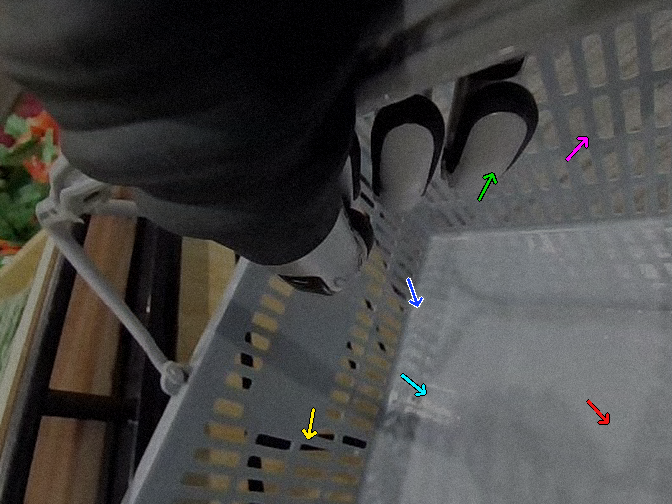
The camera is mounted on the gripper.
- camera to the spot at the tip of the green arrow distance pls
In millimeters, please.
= 103
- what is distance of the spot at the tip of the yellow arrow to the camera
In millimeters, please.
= 271
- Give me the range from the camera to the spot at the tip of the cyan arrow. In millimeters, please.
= 319
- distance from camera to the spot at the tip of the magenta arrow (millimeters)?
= 246
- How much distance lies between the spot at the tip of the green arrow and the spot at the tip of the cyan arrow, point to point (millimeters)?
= 259
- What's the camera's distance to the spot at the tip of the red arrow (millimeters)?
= 246
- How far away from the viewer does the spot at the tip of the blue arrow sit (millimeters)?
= 347
